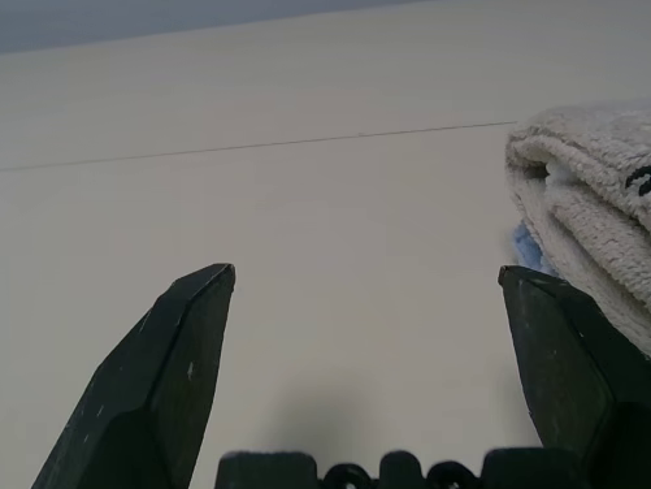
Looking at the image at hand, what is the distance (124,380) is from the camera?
0.08 metres

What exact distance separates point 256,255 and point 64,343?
0.09 metres

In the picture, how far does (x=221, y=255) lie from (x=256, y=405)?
9.8cm

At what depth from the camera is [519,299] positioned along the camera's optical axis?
0.11 metres

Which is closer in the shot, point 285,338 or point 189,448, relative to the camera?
point 189,448

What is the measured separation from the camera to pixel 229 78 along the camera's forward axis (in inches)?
22.66

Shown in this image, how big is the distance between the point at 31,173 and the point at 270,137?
18.2cm

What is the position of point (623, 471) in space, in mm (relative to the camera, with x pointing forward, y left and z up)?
(79, -45, -35)

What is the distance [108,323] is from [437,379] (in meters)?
0.13

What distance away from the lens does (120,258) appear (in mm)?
254

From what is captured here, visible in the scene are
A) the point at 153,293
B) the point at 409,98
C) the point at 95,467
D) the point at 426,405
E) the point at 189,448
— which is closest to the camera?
the point at 95,467

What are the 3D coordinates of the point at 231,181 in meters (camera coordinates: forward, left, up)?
(0.326, 0.060, 0.040)

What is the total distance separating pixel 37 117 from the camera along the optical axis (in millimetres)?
527

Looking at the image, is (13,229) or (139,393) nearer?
(139,393)

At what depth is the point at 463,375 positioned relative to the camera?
168mm

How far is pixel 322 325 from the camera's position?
19.5 centimetres

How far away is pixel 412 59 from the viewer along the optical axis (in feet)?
1.85
